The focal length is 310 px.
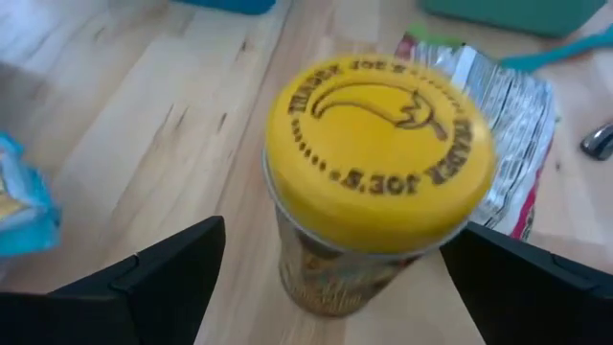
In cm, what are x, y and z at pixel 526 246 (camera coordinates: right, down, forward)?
(5.7, 1.9, 8.0)

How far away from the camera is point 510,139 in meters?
0.156

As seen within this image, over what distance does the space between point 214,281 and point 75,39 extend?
0.254m

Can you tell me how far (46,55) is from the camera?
9.10 inches

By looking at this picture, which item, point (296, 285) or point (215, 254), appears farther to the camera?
point (296, 285)

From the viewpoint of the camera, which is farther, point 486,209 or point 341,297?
point 486,209

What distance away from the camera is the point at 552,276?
6.5 centimetres

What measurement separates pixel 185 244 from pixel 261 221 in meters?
0.088

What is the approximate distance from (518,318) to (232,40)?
0.251 meters

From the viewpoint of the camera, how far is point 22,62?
0.226 m

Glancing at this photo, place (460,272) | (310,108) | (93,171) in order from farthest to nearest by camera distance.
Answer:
(93,171) → (460,272) → (310,108)

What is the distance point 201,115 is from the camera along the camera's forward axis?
0.671ft

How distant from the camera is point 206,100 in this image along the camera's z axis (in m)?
0.212

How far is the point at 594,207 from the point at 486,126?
17.3 cm

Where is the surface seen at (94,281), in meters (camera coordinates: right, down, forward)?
(-0.043, 0.021, 0.062)

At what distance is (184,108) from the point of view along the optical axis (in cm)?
20.8

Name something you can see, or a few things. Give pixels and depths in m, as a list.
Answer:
- yellow lid (378,163): 0.057 m

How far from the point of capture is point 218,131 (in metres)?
0.198
